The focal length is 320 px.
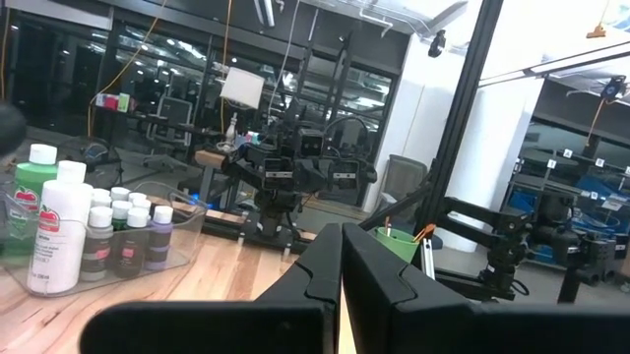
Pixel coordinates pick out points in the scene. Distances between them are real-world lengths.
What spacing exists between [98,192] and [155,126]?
376.3 cm

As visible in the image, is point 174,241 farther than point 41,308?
Yes

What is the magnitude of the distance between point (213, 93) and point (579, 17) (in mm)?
3872

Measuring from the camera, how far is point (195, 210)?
0.582 m

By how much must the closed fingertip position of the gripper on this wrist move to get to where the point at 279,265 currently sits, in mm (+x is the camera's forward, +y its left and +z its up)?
(547, 89, -158)

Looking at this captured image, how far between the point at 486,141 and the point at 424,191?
11.443ft

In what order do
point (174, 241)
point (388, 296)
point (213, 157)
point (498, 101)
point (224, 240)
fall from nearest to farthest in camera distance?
point (388, 296), point (174, 241), point (224, 240), point (213, 157), point (498, 101)

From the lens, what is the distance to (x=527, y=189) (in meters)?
4.151

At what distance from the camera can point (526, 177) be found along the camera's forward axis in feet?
13.596

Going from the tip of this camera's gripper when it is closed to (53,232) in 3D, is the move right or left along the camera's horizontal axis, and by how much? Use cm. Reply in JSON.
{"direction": "left", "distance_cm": 32.2}

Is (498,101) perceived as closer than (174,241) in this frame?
No

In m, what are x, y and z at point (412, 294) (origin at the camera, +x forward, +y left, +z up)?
(0.060, -0.018, -0.022)

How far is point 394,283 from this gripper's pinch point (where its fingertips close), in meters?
0.045

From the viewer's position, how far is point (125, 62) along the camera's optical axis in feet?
12.349

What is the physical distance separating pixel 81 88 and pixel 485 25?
4.447 meters

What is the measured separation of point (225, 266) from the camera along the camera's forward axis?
0.592m

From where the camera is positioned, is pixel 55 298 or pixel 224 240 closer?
pixel 55 298

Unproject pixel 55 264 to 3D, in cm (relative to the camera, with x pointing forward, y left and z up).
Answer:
(38.3, 31.8, -10.2)

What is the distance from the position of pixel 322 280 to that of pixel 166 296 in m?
0.471

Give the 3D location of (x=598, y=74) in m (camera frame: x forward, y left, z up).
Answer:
(3.720, -3.328, 1.249)

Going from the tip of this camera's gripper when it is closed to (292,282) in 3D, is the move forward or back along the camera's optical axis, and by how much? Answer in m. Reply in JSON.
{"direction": "back", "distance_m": 0.045}

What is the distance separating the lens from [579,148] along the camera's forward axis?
4.090 metres

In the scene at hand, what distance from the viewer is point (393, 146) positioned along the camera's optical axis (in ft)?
13.452

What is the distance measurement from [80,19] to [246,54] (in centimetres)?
194.6

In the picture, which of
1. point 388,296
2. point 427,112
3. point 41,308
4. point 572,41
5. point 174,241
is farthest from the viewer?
point 427,112

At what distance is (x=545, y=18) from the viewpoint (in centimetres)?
317.1

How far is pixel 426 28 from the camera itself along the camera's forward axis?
3.808m
